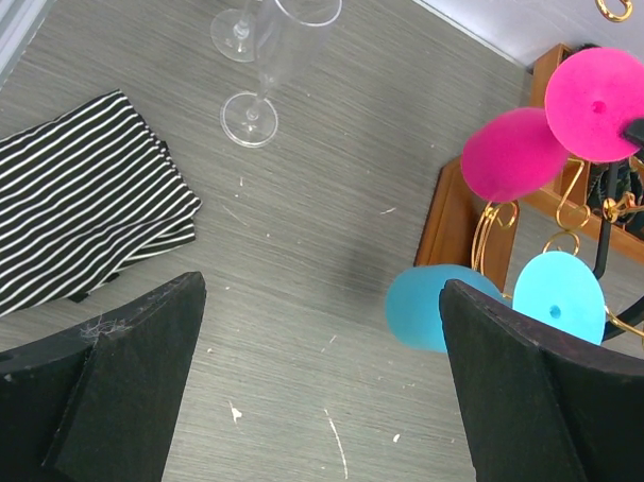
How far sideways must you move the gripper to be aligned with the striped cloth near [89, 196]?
left by 0.225 m
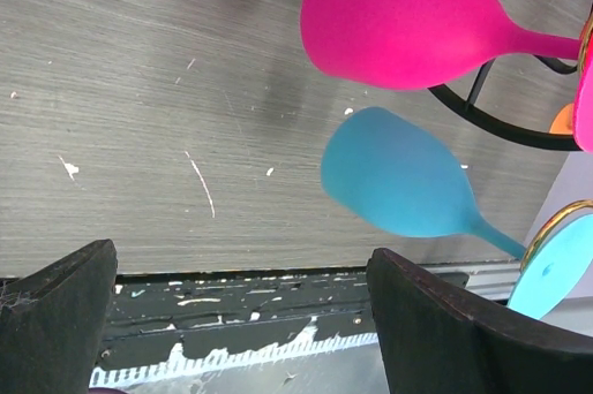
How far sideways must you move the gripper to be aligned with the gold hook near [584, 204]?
right by 0.177 m
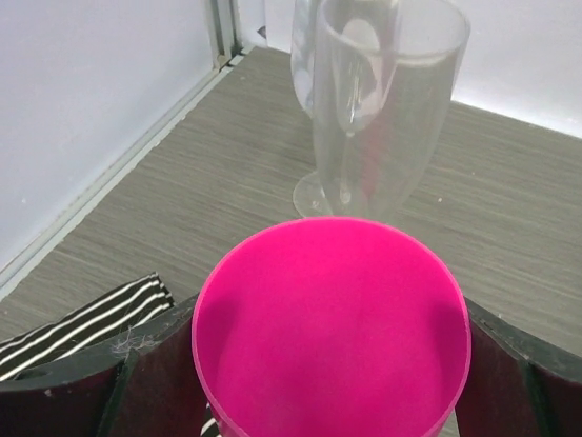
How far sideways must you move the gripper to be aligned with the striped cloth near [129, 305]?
left by 0.137 m
